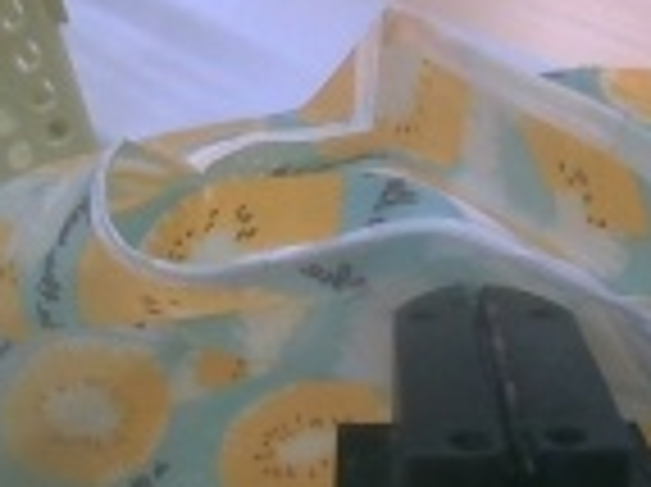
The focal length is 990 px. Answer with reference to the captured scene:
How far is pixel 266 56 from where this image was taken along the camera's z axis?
1.301 feet

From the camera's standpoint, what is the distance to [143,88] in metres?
0.393

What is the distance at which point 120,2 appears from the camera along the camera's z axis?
0.442 m

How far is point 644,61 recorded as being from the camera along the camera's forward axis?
0.388 metres

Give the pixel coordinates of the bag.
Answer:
[106, 402]
